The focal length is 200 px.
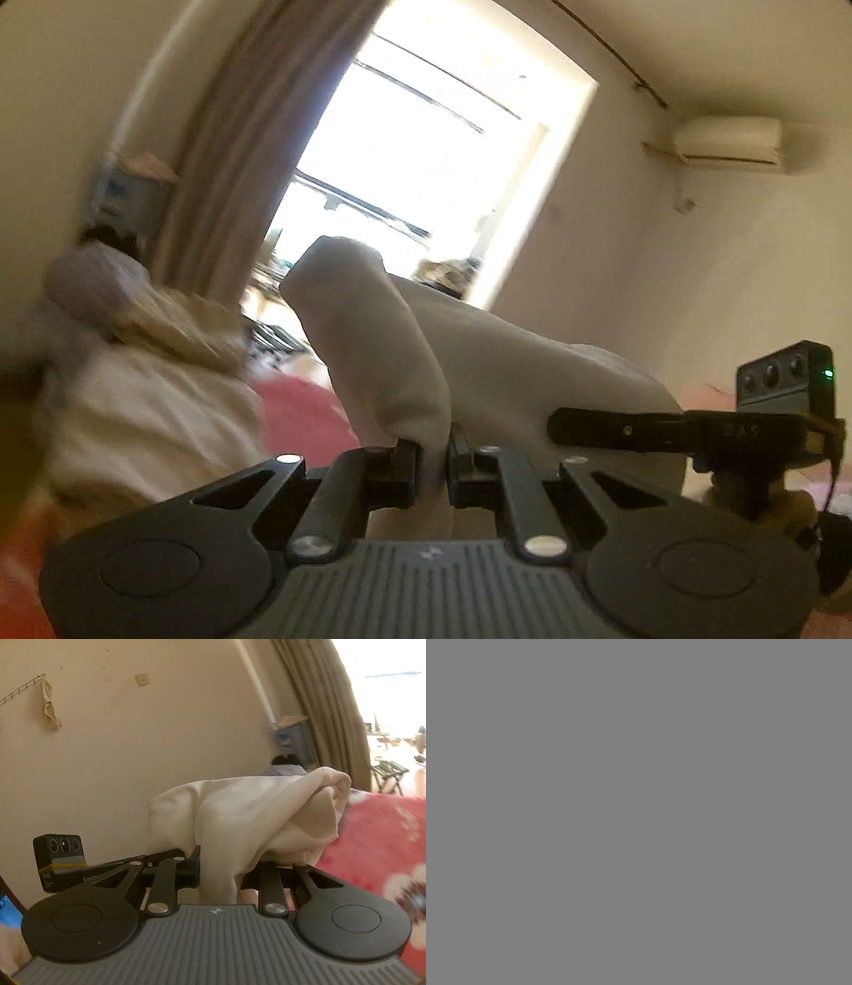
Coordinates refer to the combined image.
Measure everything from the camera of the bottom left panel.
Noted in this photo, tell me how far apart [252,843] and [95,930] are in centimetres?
7.9

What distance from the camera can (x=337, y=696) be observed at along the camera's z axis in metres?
1.165

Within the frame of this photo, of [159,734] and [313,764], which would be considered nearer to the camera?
[159,734]

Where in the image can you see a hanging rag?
[49,707]

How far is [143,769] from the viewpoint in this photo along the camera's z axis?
109.4cm

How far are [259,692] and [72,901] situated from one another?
73.97 inches

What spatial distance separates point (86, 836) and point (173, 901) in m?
1.135

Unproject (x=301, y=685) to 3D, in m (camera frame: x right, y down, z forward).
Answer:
(0.738, -1.088, 1.363)

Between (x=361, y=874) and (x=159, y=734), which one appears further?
(x=159, y=734)

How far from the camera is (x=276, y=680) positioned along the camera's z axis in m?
1.529

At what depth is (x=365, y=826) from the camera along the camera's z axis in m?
0.532

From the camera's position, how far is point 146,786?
3.671 feet

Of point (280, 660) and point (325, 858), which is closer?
point (325, 858)

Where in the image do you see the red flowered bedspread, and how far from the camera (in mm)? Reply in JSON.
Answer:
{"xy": [378, 830], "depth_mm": 483}

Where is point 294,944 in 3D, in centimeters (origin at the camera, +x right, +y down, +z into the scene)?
(2.2, 3.8, 4.3)

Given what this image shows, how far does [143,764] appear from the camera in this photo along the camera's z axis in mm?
1091

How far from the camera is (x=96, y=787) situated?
945mm

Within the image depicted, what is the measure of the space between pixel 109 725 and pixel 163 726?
0.335m

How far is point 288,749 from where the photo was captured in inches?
62.66
